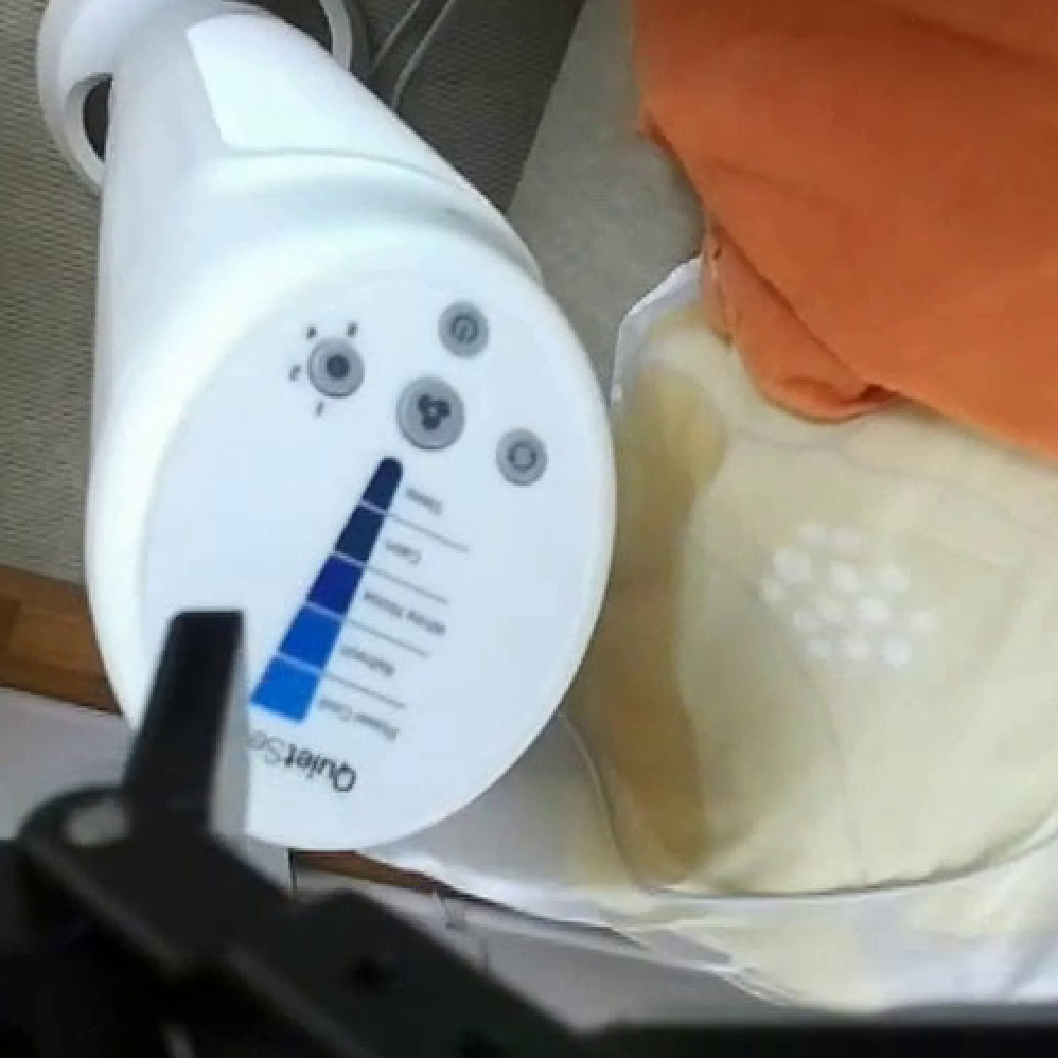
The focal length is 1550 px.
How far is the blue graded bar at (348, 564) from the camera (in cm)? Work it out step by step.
Physical size ≈ 6.1 cm
Edge pixels: (274, 714), (399, 463)
Size in the image = √((399 - 274)² + (714 - 463)²) = 280 px
Depth = focal length · physical size / size in the image = 1550 · 6.1 / 280 = 33.8 cm
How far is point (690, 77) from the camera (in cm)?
75.1
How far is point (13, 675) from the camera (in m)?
1.395
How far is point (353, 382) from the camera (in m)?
0.338
